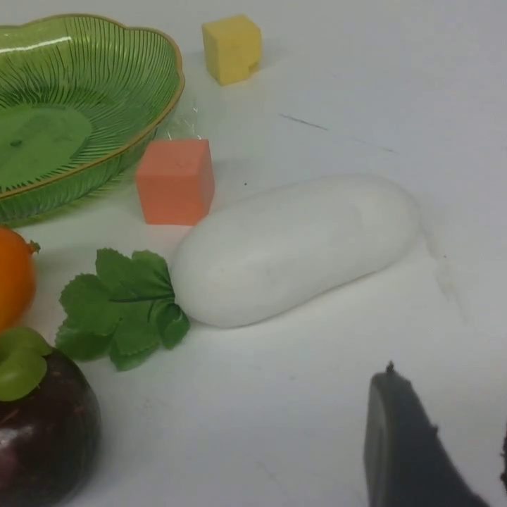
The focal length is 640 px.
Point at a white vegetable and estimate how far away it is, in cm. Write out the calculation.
Position in the image: (295, 246)
Endpoints: (175, 293), (410, 195)
Apparent span = sqrt((410 - 175)^2 + (293 - 195)^2) = 255 px
Real span ≈ 12.4 cm
Depth = focal length * real span / apparent span = 640 * 12.4 / 255 = 31.1 cm
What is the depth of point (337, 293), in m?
0.316
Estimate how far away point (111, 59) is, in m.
0.497
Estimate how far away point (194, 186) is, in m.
0.349
